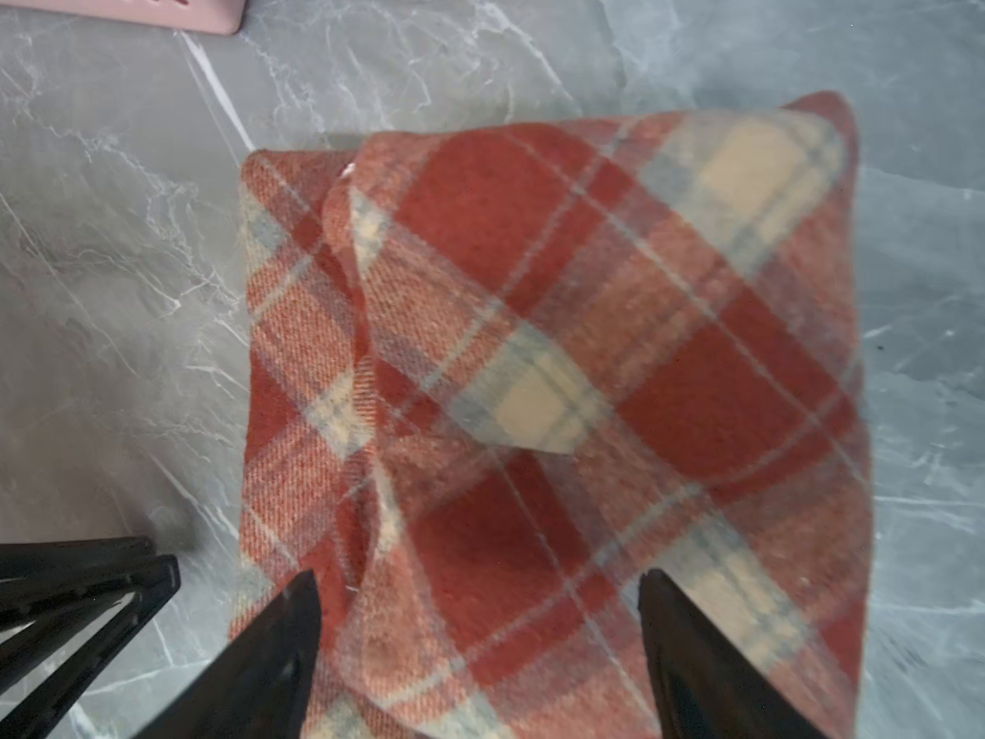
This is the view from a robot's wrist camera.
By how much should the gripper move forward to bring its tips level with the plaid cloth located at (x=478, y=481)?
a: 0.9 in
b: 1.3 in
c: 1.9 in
c: 1.9 in
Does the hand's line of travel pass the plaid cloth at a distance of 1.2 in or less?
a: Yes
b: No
a: Yes
